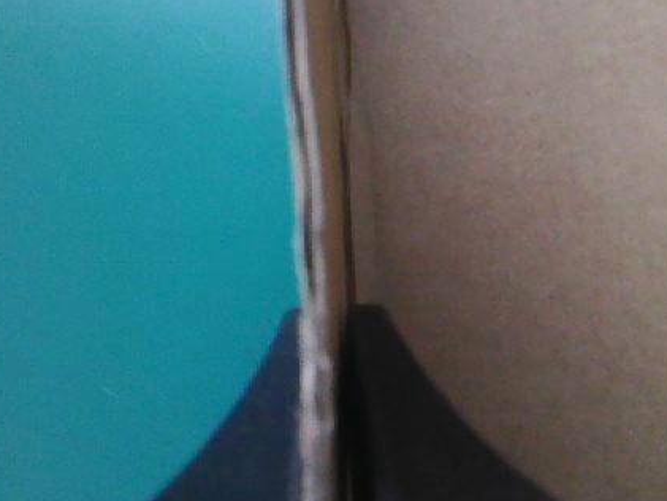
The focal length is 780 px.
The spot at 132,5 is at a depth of 30.0 cm.
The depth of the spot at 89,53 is 31.9 cm.
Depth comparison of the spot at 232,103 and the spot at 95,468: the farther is the spot at 95,468.
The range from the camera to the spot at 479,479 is 7.5 cm.
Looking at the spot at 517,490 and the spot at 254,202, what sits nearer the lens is the spot at 517,490.
